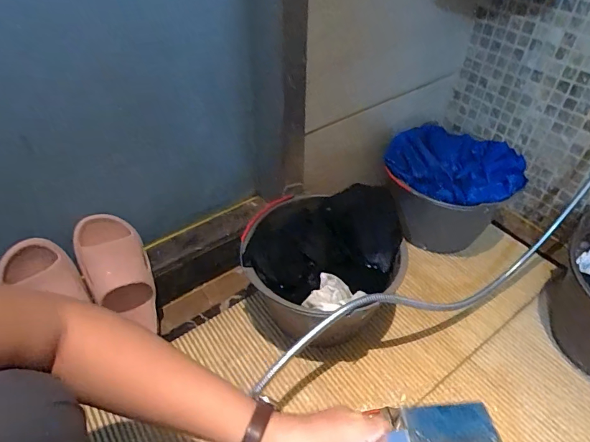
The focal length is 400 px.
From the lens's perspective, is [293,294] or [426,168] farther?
[426,168]

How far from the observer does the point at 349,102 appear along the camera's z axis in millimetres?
771

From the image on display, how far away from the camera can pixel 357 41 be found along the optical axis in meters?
0.675

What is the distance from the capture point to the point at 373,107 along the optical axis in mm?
822

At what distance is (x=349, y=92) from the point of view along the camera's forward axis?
75.3cm

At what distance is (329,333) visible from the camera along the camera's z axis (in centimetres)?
69.1

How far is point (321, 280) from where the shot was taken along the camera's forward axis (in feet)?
2.136

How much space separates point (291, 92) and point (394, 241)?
11.57 inches

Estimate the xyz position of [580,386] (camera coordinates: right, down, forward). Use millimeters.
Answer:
(476, 276, 670)

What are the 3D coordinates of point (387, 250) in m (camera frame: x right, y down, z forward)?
(0.154, 0.050, 0.672)

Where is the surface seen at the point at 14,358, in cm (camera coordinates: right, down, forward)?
(-20.4, 10.0, 29.2)

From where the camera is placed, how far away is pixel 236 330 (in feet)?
2.442

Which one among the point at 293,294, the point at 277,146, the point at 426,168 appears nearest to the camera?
the point at 293,294

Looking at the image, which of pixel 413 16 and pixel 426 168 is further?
pixel 426 168

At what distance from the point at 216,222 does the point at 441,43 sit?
583mm

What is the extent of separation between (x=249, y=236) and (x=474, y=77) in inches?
25.54

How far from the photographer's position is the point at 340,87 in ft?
2.379

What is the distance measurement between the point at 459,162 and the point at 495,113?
0.203 meters

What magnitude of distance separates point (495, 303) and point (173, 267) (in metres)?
0.630

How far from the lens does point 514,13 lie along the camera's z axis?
0.768m

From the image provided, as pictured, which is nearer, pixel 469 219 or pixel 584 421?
pixel 584 421

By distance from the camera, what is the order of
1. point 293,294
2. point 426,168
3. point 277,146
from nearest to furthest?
point 293,294 < point 277,146 < point 426,168

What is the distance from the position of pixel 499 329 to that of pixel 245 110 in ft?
2.002
